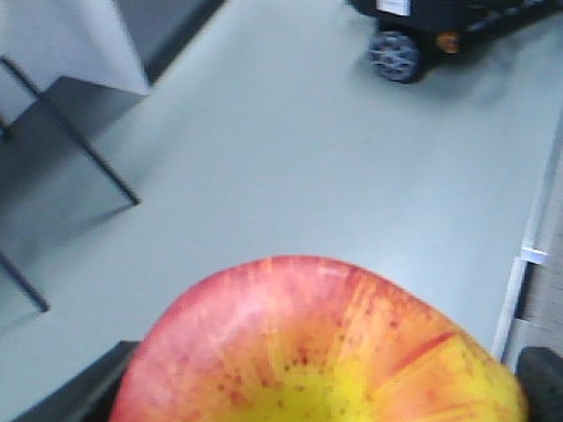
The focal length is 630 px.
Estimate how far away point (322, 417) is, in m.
0.094
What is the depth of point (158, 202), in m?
1.624
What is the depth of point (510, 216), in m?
1.521
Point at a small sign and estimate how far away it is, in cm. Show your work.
Pixel: (387, 3)
Edge pixels: (377, 0), (409, 8)
Size in pixels = √((409 − 377)² + (8 − 0)²) = 33 px
Actual size ≈ 9.3 cm
Distance from the camera = focal length × actual size ÷ size in pixels = 630 × 9.3 ÷ 33 = 177.5 cm
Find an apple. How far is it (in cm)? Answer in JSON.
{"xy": [305, 412], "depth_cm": 9.4}
